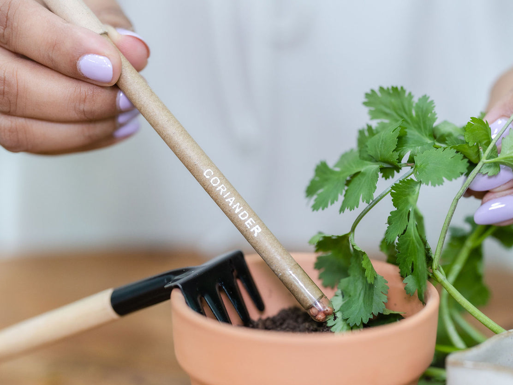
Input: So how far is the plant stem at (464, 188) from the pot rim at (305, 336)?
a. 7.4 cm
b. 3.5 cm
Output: a. 7.4 cm
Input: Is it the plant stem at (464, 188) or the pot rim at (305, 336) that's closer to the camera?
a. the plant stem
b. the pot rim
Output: b. the pot rim
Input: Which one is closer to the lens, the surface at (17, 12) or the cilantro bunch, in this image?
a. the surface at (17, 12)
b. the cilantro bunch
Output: b. the cilantro bunch
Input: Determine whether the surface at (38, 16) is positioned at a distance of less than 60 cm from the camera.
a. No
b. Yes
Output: b. Yes
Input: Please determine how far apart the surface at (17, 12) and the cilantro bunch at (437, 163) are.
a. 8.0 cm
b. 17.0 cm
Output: b. 17.0 cm
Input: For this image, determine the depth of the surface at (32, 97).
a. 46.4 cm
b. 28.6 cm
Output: b. 28.6 cm
